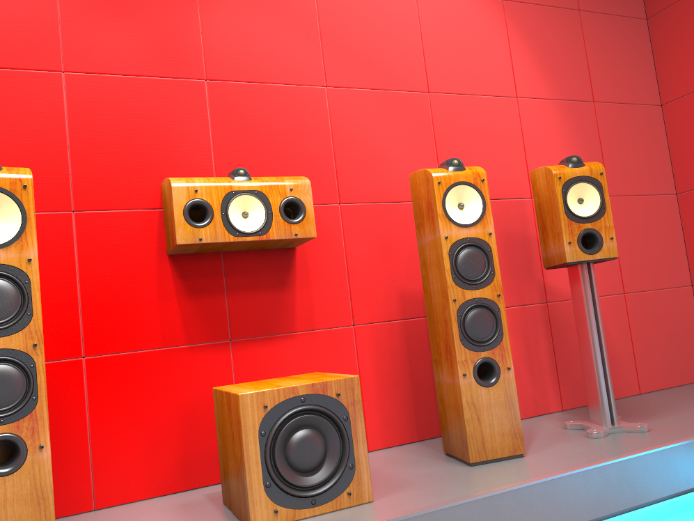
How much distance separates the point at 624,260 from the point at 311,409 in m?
2.10

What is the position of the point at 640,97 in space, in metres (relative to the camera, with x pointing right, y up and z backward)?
(1.59, 0.88, -3.34)

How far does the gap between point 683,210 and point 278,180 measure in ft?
7.67

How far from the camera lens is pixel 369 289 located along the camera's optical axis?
253 cm

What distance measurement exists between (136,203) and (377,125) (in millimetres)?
1057

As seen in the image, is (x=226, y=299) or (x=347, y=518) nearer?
(x=347, y=518)

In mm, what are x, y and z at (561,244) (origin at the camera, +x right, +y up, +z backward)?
(811, 59, -2333)

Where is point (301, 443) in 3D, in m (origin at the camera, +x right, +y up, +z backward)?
(-0.13, -0.50, -1.70)

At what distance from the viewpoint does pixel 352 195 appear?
2.56 m

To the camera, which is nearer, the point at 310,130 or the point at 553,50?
the point at 310,130

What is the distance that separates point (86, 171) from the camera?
85.0 inches

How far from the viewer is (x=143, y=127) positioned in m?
2.26

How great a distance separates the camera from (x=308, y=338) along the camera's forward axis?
2.40 metres

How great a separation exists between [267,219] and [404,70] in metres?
1.07

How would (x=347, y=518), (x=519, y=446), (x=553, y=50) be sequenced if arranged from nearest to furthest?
(x=347, y=518)
(x=519, y=446)
(x=553, y=50)

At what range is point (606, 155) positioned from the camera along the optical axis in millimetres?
3178

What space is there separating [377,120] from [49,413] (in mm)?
1686

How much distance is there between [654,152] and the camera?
3.33 meters

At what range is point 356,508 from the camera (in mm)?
1723

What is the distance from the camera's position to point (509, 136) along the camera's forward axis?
9.64ft

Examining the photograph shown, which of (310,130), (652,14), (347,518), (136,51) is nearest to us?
(347,518)

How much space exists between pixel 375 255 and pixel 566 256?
0.75 m
